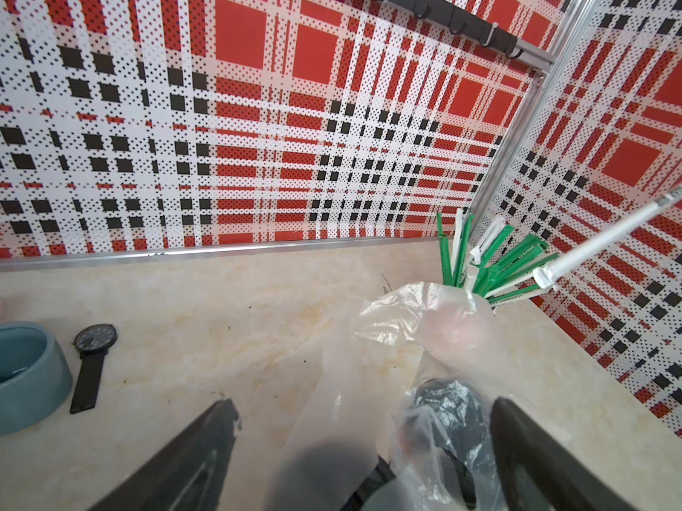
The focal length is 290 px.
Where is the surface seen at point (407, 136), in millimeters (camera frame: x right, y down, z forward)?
(153, -254, 641)

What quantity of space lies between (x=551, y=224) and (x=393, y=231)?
395 millimetres

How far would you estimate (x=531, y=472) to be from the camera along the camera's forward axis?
7.0cm

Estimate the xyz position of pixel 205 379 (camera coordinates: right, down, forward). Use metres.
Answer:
(-0.173, 0.150, 0.384)

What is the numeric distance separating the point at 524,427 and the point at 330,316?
44.3cm

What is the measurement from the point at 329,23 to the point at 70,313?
1.797 ft

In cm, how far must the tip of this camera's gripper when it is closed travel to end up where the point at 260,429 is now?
31.1

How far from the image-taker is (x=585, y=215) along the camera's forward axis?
23.93 inches

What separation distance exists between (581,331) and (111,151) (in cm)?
97.8

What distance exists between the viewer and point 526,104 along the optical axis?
68.7cm

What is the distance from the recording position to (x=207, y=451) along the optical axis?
0.083 metres

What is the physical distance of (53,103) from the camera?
404 millimetres

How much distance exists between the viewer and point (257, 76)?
0.469 metres

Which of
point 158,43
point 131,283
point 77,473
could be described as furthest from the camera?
point 131,283

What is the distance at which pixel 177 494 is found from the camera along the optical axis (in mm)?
72

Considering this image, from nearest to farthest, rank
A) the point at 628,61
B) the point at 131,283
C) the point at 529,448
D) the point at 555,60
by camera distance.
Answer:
the point at 529,448
the point at 131,283
the point at 628,61
the point at 555,60

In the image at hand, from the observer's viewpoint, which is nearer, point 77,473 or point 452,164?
point 77,473

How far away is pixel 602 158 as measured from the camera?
574 millimetres

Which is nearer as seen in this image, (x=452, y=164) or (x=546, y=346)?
(x=546, y=346)

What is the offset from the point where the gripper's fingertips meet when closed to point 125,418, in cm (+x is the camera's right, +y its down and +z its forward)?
(-24.3, 11.9, 24.0)

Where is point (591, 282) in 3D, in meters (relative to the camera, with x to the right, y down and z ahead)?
(0.564, 0.057, 0.606)

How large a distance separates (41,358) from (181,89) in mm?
360

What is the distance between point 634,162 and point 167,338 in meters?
0.876

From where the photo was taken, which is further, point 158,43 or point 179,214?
point 179,214

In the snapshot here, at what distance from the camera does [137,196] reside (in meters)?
0.517

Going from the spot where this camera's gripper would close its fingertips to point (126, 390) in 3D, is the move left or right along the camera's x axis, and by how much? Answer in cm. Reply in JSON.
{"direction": "left", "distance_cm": 25.7}

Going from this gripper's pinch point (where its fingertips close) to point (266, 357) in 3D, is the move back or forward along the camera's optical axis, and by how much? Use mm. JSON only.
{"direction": "forward", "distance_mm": 329}
